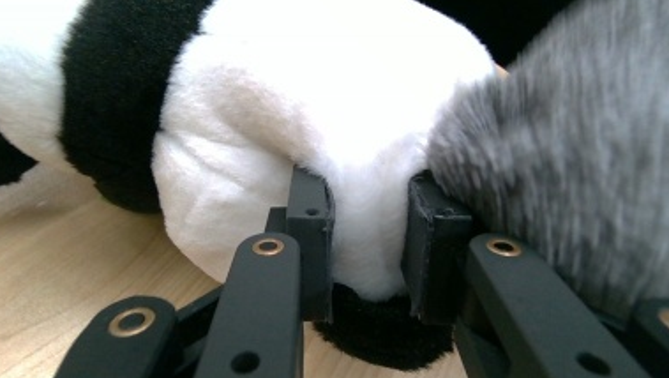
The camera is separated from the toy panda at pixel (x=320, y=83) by 10.5 centimeters.
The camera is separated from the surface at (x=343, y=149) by 9.2 centimeters.
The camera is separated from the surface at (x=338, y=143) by 9.2 centimeters.
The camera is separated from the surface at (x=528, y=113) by 8.1 centimeters.
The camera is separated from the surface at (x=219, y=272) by 11.9 centimeters.
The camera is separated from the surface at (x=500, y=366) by 6.7 centimeters.
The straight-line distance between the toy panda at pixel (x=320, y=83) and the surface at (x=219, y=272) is 6.5 centimeters.
